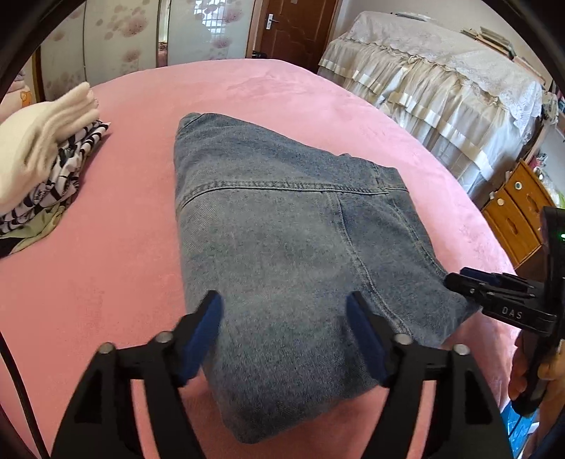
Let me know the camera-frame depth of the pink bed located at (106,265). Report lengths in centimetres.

15.8cm

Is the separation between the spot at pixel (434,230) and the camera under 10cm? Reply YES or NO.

NO

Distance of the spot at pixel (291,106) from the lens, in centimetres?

45.2cm

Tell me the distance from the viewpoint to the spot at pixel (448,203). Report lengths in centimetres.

32.8cm

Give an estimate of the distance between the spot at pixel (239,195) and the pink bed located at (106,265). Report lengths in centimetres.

14.8cm

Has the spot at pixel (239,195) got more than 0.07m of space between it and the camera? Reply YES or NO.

YES

